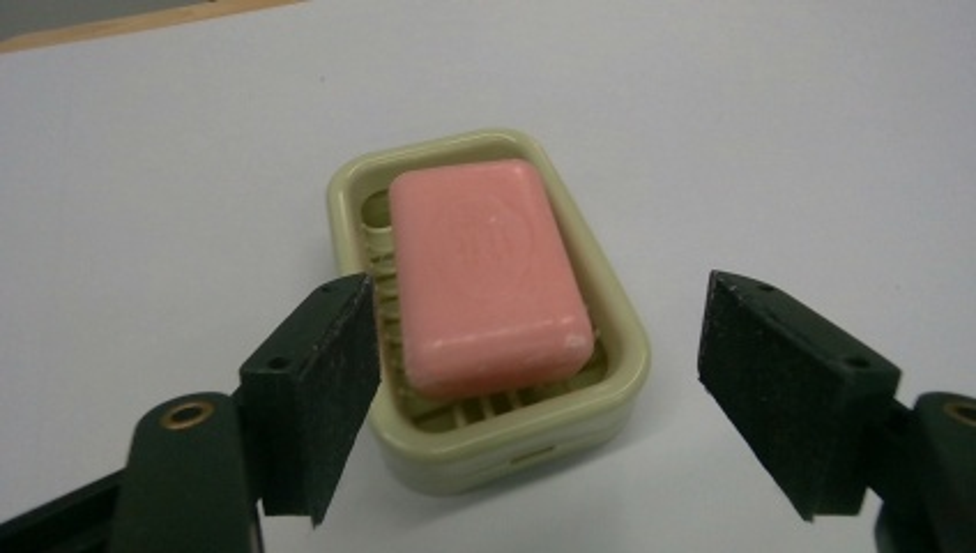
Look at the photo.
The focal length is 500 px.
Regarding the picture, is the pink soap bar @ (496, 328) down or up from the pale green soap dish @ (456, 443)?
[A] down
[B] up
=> B
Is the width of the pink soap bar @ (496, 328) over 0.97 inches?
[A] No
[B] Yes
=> B
